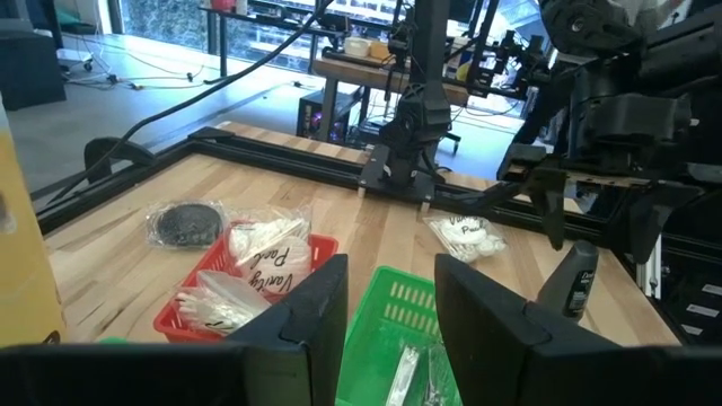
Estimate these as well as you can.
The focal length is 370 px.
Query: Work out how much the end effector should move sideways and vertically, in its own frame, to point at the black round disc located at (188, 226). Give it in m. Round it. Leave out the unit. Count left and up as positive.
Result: [+0.22, -0.12]
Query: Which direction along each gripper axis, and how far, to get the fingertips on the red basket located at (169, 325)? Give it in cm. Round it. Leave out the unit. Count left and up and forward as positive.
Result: [+15, -11, +12]
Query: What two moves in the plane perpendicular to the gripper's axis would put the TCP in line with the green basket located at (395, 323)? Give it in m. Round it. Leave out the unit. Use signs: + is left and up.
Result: [-0.02, -0.18]
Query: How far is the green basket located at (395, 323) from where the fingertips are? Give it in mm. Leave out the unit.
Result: 273
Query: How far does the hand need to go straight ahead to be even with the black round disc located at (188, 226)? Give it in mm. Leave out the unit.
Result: 309
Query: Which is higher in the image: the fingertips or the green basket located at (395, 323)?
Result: the fingertips
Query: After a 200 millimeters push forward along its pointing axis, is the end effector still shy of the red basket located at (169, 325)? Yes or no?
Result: no
